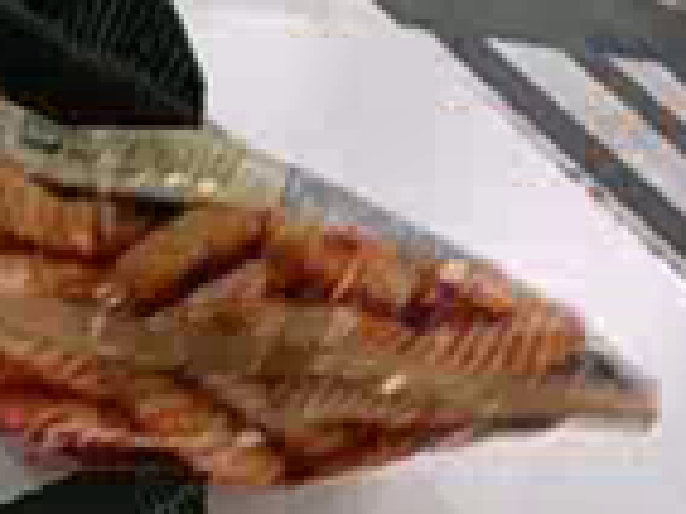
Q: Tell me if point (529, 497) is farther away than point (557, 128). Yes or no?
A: no
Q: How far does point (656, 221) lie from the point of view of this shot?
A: 3.01m
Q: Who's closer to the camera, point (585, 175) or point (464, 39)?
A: point (585, 175)
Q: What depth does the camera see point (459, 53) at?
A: 3.35m
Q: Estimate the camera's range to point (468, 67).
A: 3.29m
